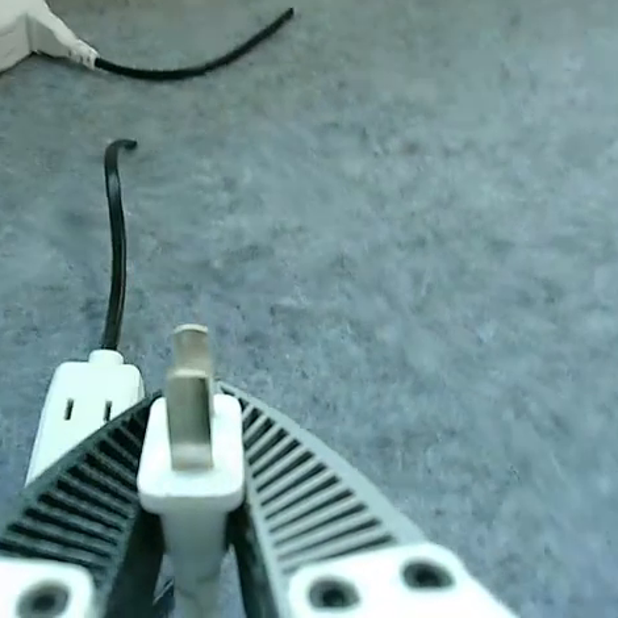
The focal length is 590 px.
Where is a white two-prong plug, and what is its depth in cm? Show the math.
Pixel: (190, 460)
Endpoints: (138, 471), (243, 471)
Apparent span = 243 - 138 = 105 px
Actual span ~ 1.7 cm
Depth = focal length * actual span / apparent span = 590 * 1.7 / 105 = 9.6 cm
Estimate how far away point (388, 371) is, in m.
0.21
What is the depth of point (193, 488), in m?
0.09
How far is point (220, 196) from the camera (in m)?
0.26
